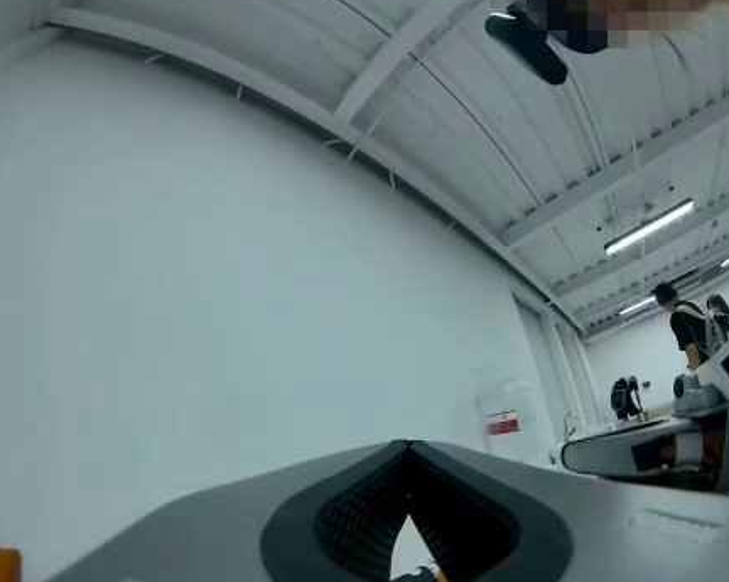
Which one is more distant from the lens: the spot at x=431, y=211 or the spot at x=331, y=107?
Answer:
The spot at x=431, y=211.
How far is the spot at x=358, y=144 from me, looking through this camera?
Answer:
1.40 metres.
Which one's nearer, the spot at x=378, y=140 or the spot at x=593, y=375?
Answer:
The spot at x=378, y=140.
